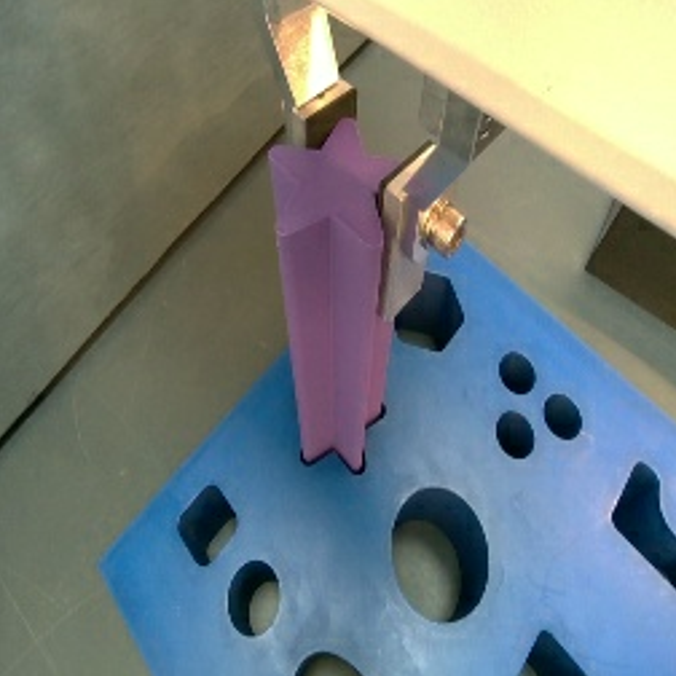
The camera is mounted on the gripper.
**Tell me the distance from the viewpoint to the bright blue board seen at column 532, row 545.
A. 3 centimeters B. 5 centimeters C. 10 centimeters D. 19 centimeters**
D

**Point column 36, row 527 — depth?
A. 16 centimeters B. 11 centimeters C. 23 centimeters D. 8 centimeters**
C

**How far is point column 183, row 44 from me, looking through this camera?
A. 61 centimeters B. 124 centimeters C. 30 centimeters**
C

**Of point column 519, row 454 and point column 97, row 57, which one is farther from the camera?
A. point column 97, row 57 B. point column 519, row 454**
A

